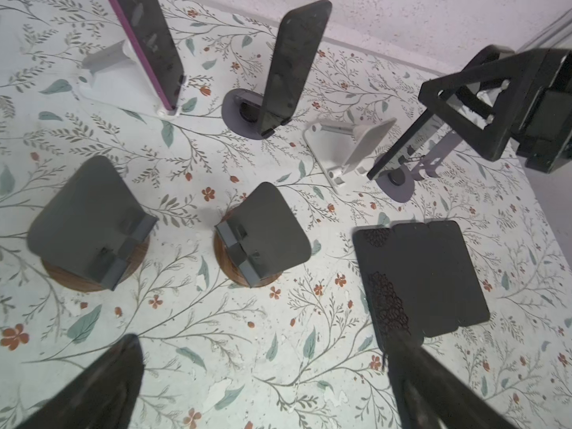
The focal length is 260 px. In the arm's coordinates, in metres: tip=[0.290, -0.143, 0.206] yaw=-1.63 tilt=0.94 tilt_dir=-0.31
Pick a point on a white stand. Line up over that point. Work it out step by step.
White stand: pixel (342, 143)
Where the gripper would land: (201, 336)
Error right in the image: about 0.195 m
Error up in the image: about 0.255 m
Image right, in the arm's axes = (cos(yaw), sin(yaw)) = (cos(-1.63), sin(-1.63)) = (-0.059, -0.998)
Image up, in the arm's axes = (-sin(yaw), cos(yaw)) = (0.998, -0.059)
Move = error right * image right + error up * image up = 0.195 * (-0.059, -0.998) + 0.255 * (0.998, -0.059) = (0.243, -0.210) m
New position = tip + move = (0.290, -0.143) + (0.243, -0.210) = (0.533, -0.353) m
Length of the move = sqrt(0.243^2 + (-0.210)^2) = 0.321 m
Lined up before moving (within 0.02 m)? 0.321 >= 0.02, so no
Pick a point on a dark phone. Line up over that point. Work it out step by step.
Dark phone: pixel (302, 25)
Where the gripper would land: (201, 336)
Error right in the image: about 0.052 m
Error up in the image: about 0.246 m
Image right, in the arm's axes = (cos(yaw), sin(yaw)) = (cos(-1.63), sin(-1.63)) = (-0.059, -0.998)
Image up, in the arm's axes = (-sin(yaw), cos(yaw)) = (0.998, -0.059)
Move = error right * image right + error up * image up = 0.052 * (-0.059, -0.998) + 0.246 * (0.998, -0.059) = (0.242, -0.066) m
New position = tip + move = (0.290, -0.143) + (0.242, -0.066) = (0.532, -0.209) m
Length of the move = sqrt(0.242^2 + (-0.066)^2) = 0.251 m
Lined up before moving (within 0.02 m)? 0.251 >= 0.02, so no
